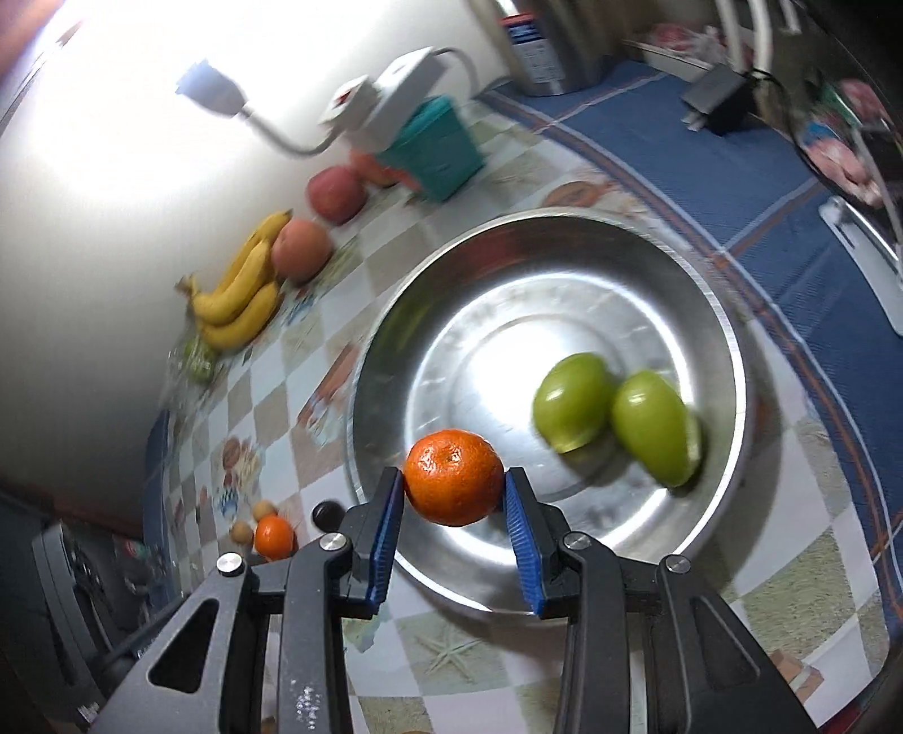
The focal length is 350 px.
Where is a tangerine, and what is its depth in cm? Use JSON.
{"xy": [455, 477], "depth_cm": 10.7}
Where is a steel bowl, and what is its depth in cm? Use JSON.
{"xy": [728, 339], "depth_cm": 12.0}
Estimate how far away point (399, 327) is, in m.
0.238
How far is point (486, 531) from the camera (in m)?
0.186
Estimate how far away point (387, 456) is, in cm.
22.1
